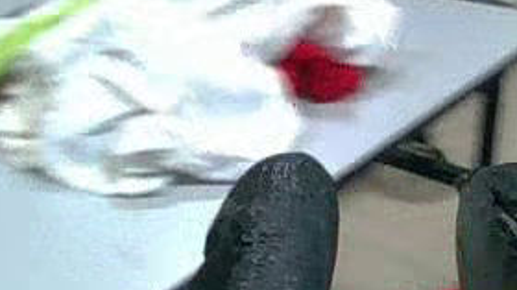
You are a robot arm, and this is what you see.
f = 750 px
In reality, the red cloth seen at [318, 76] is 6.8 cm wide.
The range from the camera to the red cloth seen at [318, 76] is 68.9 cm.
